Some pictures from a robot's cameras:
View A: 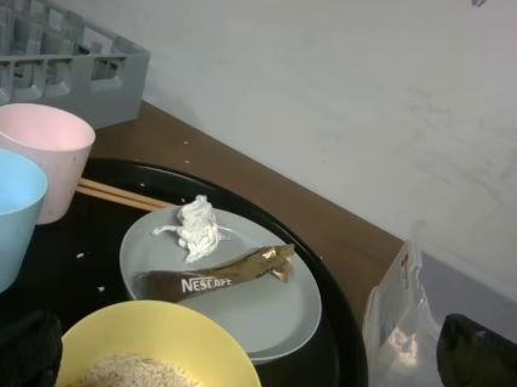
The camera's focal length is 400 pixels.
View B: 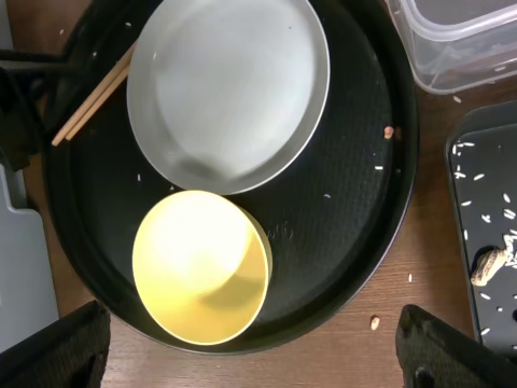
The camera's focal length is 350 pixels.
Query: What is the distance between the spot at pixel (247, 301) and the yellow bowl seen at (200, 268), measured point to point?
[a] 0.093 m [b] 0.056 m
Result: [b]
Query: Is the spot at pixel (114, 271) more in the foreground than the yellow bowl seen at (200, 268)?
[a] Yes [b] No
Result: [b]
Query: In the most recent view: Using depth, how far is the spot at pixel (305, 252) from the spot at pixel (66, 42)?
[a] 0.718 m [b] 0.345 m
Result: [b]
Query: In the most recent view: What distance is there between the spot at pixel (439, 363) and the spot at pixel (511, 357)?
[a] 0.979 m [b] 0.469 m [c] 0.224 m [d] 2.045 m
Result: [c]
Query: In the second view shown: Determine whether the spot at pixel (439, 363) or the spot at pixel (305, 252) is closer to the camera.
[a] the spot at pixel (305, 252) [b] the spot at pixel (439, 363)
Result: [b]
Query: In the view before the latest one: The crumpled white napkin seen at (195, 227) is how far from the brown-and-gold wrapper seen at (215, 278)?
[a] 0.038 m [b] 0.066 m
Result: [b]
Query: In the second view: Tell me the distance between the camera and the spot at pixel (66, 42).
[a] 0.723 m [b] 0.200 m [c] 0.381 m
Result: [c]
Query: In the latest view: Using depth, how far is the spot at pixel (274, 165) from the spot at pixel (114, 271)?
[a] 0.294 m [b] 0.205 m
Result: [b]
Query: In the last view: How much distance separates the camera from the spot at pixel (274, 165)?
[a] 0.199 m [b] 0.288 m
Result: [b]
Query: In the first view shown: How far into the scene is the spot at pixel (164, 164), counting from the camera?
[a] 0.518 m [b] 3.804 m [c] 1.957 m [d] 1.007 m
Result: [a]
